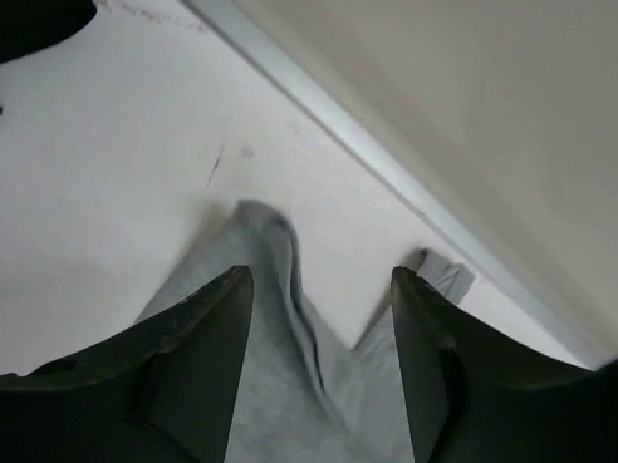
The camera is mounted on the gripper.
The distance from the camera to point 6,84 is 22 centimeters.
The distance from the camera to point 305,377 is 29 centimeters.
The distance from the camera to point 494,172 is 32 centimeters.
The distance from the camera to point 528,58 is 24 centimeters.
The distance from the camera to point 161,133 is 26 centimeters.
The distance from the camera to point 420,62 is 27 centimeters.
